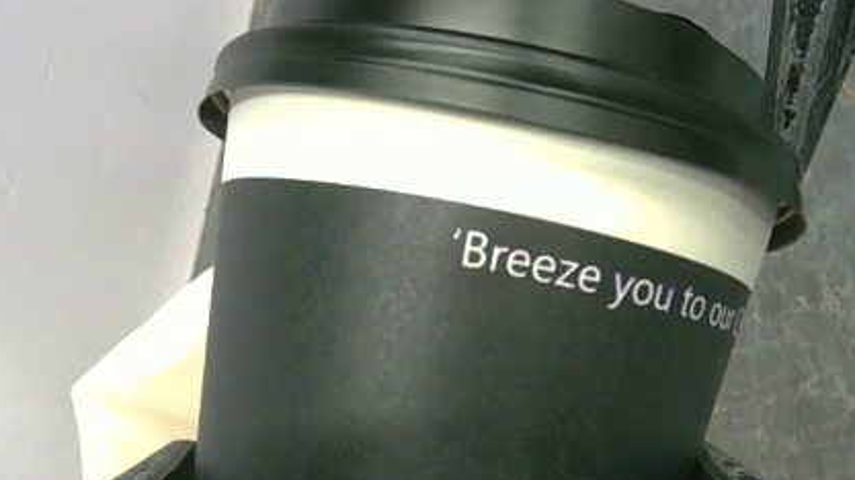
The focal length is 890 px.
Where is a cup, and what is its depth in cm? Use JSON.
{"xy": [507, 169], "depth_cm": 9.8}
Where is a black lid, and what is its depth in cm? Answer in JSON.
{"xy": [507, 46], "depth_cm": 9.6}
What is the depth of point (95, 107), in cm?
81.6
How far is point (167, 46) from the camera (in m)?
0.885
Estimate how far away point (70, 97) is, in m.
0.799
